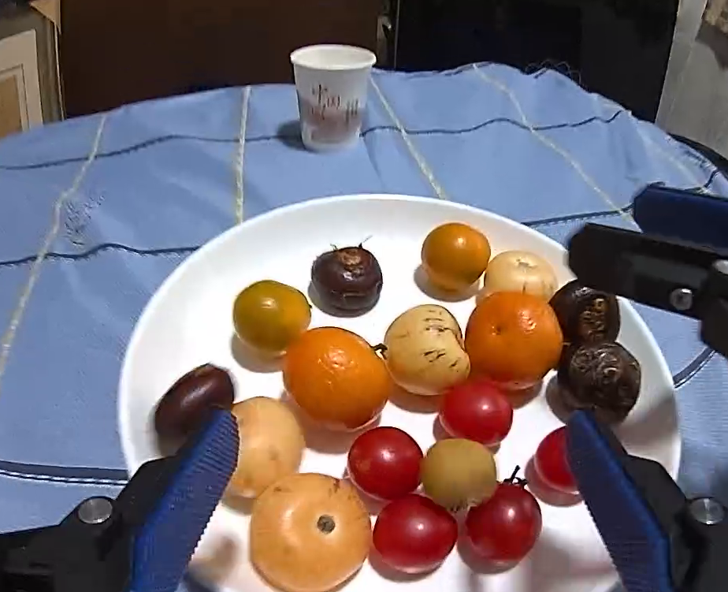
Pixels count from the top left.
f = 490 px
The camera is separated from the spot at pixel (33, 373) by 22.7 cm.
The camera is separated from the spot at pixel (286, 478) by 15.7 cm.
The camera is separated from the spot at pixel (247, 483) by 16.2 cm.
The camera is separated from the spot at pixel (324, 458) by 20.2 cm.
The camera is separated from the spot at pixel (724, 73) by 115.3 cm.
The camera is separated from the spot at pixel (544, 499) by 18.7 cm.
